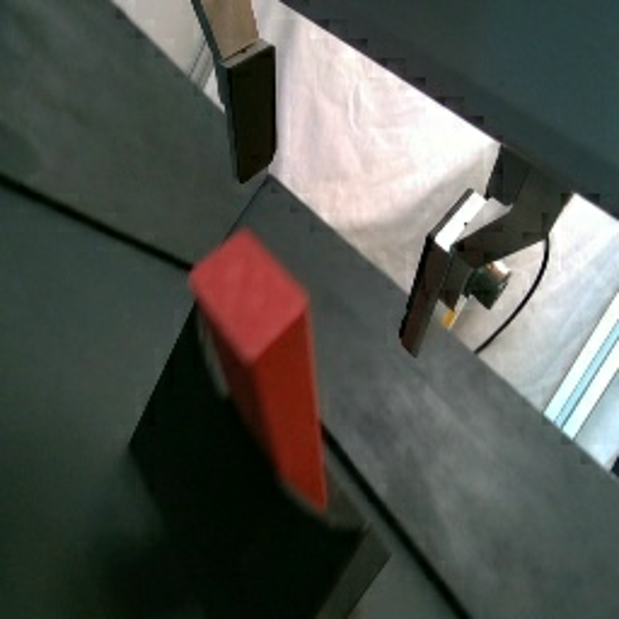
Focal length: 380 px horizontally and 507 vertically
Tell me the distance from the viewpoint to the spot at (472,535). 341 millimetres
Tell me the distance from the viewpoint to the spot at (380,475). 370 millimetres
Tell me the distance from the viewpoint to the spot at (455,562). 329 millimetres
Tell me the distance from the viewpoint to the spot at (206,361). 188 millimetres
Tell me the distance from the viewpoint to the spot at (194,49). 929 millimetres
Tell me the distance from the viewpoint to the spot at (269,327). 121 millimetres
